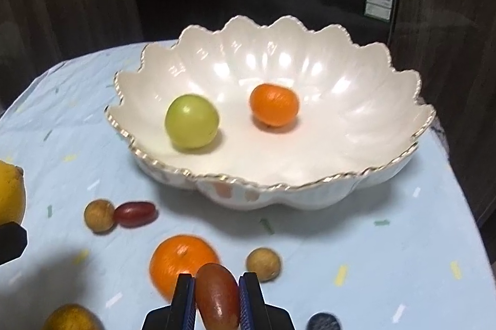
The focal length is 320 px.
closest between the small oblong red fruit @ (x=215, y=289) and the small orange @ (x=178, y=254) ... the small oblong red fruit
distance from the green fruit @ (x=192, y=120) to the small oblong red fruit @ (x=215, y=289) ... 0.173m
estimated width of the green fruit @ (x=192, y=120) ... 0.045m
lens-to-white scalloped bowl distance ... 0.283m
